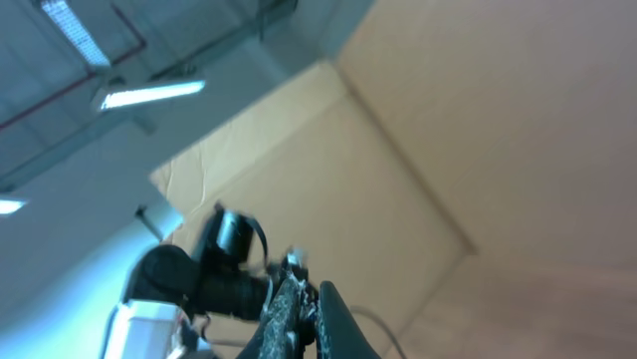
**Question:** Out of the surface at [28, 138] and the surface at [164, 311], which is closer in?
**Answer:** surface at [164, 311]

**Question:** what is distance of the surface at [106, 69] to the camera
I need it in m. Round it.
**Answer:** 3.1

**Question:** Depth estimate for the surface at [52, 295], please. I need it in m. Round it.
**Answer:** 2.9

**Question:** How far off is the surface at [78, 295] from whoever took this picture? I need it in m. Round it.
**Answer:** 3.0

